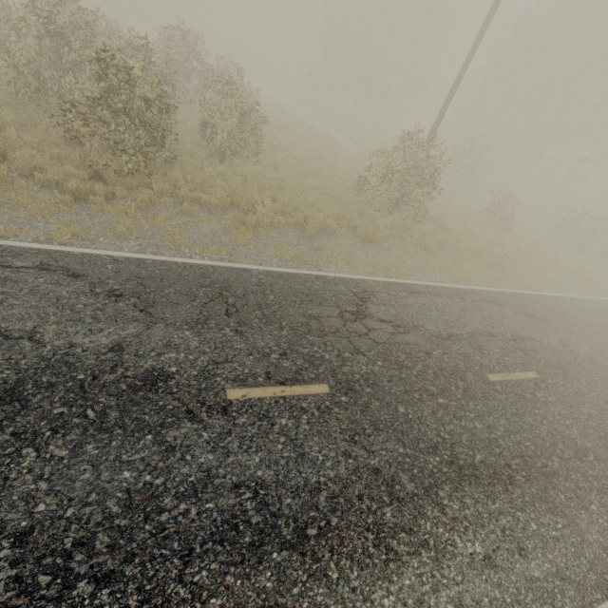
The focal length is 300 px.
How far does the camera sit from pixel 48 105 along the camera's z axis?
36.5 feet

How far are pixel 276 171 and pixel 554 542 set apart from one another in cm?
1352

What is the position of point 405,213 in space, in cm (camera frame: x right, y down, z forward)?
(470, -422, 1413)

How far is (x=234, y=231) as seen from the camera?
8.92 meters

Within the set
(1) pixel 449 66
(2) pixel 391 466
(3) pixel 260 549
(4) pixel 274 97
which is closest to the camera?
(3) pixel 260 549

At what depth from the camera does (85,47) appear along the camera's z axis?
10906mm

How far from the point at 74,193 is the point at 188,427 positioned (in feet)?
23.4

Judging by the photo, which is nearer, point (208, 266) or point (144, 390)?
point (144, 390)

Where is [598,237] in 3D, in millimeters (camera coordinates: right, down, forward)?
(17969, -4093, 18578)

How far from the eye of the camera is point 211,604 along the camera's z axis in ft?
10.0

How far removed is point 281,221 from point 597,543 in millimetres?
9873

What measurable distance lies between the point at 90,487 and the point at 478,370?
24.2 feet

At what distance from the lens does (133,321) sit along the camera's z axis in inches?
207

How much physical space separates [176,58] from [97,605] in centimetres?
2109

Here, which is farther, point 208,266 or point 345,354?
point 208,266

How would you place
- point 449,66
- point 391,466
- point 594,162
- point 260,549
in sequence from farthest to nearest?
1. point 449,66
2. point 594,162
3. point 391,466
4. point 260,549

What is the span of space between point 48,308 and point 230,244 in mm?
4306

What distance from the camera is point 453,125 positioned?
92.2 feet

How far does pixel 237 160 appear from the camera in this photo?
42.3 ft

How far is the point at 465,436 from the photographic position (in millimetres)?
5531

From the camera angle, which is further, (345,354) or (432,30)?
(432,30)

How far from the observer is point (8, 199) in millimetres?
6941
